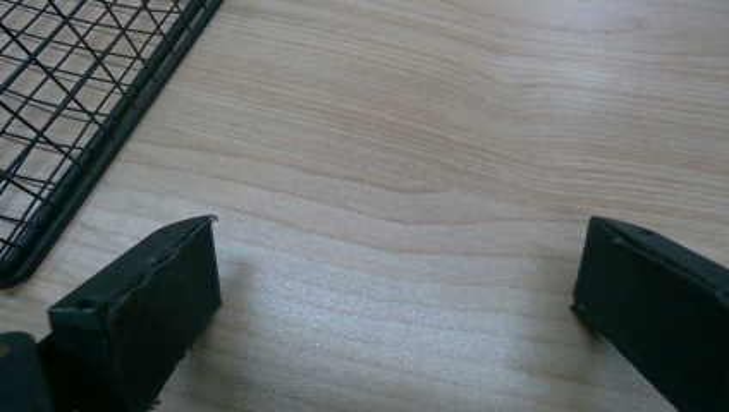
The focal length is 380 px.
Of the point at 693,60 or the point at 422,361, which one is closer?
the point at 422,361

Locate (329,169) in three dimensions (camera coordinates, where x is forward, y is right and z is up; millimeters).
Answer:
(115, -11, 11)

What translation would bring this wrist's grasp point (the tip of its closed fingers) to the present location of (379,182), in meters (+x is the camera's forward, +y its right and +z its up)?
(0.000, -0.004, 0.013)

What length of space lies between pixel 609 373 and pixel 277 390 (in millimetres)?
80

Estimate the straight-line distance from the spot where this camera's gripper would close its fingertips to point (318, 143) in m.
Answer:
0.036

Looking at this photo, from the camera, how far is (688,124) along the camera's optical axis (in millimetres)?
124

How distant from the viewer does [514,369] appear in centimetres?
9.0

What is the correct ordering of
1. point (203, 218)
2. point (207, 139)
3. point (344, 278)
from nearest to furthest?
1. point (203, 218)
2. point (344, 278)
3. point (207, 139)

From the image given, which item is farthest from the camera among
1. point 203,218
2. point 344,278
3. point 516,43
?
point 516,43

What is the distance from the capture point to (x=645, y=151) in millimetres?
119

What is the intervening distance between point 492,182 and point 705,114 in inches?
3.22

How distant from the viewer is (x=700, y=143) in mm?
121

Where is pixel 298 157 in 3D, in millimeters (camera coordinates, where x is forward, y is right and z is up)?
(117, -20, 15)

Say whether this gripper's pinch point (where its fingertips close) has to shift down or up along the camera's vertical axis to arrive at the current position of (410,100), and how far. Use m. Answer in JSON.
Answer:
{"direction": "up", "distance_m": 0.042}

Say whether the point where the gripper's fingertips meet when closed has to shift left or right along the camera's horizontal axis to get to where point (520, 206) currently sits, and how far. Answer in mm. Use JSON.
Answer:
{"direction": "right", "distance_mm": 37}

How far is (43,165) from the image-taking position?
114 millimetres

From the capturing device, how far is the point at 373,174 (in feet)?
0.374

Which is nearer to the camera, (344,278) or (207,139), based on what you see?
(344,278)

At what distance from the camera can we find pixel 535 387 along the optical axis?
0.088m

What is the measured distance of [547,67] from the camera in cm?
13.5

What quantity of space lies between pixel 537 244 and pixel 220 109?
0.354 ft

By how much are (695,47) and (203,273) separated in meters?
0.185

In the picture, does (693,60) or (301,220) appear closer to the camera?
(301,220)

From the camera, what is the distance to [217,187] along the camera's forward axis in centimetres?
11.2

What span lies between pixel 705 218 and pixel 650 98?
4.6 cm

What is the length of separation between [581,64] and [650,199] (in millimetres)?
56

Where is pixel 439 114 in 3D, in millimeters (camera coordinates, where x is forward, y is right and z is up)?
(125, 25, 31)
